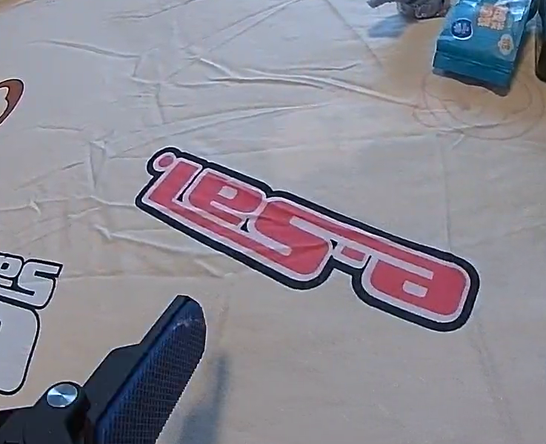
Query: Which is more close to camera, the surface at [128, 124] or the surface at [427, 254]?
Result: The surface at [427, 254]
Query: How far does the camera sit from the surface at [393, 200]?
Result: 0.166 metres
Query: Depth to the surface at [446, 184], please.
Result: 0.165 metres
